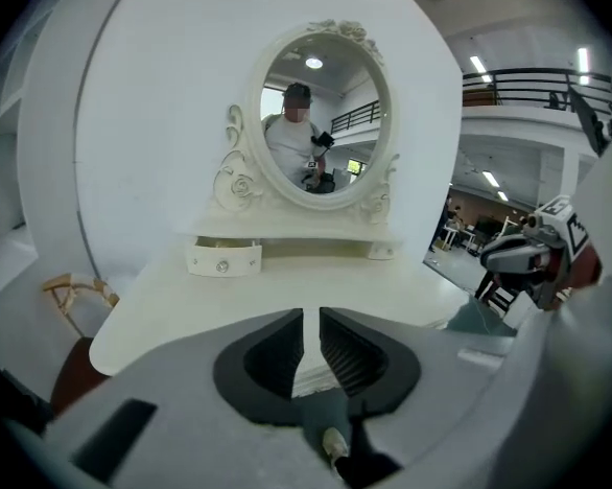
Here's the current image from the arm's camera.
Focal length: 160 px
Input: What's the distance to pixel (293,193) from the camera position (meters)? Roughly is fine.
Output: 0.49
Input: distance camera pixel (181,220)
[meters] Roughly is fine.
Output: 0.44
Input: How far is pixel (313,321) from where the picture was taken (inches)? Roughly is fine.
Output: 12
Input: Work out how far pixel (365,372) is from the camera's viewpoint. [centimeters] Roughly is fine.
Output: 6
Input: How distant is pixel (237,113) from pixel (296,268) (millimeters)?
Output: 478
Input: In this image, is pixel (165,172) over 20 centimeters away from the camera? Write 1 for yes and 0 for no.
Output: 1
